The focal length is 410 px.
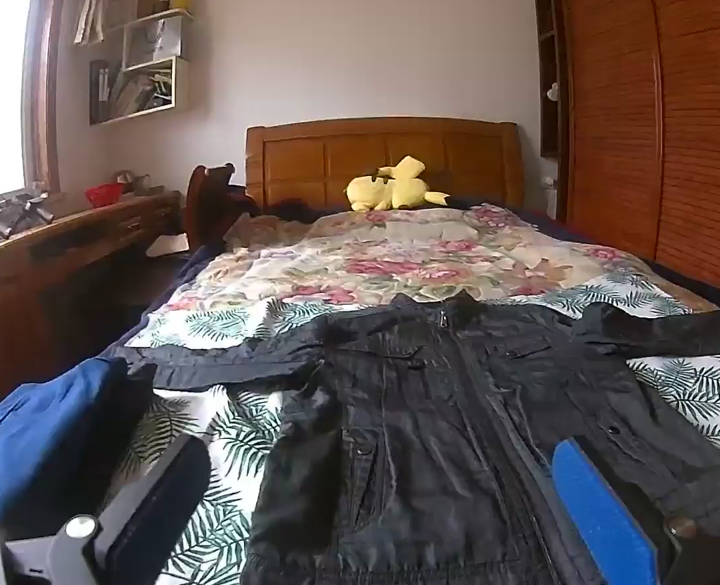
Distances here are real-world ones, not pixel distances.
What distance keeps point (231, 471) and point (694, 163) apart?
137.5cm

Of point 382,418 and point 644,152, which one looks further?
point 644,152

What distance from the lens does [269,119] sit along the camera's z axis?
2.074 m

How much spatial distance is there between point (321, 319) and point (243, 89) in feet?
6.012

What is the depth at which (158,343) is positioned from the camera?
74.7 cm

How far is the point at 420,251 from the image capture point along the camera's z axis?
146.8 centimetres

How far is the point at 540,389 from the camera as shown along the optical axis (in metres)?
0.525

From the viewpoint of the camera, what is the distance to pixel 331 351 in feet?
2.130

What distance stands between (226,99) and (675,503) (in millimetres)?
2418

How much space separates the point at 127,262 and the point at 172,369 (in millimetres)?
1235

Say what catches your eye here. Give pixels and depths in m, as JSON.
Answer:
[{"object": "yellow plush toy", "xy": [391, 187], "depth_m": 1.923}, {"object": "floral quilt", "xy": [387, 257], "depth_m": 1.380}, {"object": "black zip-up jacket", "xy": [427, 444], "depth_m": 0.436}]

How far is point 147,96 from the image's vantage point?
181.4cm

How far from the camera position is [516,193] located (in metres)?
2.101

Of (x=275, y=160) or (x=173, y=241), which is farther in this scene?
(x=275, y=160)

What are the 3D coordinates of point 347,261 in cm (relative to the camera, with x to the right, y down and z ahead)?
(-4.1, -10.3, 134.2)

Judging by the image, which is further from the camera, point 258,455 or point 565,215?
point 565,215

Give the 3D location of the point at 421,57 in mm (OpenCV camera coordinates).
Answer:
(317, -1307, 1981)

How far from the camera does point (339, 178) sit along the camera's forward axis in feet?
6.774
